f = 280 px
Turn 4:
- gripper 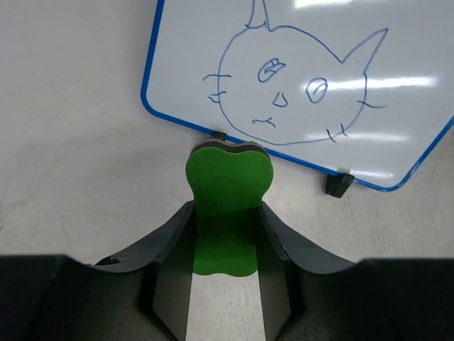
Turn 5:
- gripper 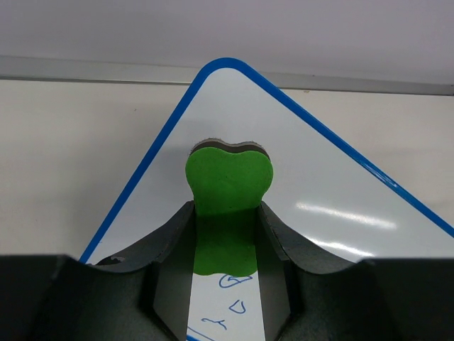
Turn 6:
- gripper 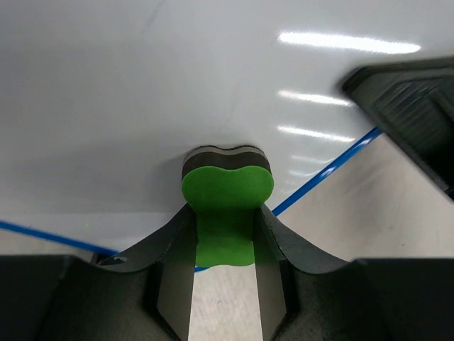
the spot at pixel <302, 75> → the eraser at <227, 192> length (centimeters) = 5.8
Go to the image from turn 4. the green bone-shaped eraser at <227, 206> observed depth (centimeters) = 13.2
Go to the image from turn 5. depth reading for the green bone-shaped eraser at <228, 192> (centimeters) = 12.7
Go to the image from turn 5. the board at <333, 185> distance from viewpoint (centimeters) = 22.3
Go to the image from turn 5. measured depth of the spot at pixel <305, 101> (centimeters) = 38.9
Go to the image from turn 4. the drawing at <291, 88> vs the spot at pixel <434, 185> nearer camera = drawing at <291, 88>
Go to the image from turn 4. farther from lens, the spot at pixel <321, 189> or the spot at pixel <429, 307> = spot at pixel <321, 189>
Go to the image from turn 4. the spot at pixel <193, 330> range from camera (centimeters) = 30.4
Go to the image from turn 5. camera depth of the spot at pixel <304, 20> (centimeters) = 29.7
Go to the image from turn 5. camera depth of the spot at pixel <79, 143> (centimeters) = 27.0
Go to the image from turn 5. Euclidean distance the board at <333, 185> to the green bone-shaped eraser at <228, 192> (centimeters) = 12.8
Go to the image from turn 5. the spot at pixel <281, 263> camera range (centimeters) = 7.3
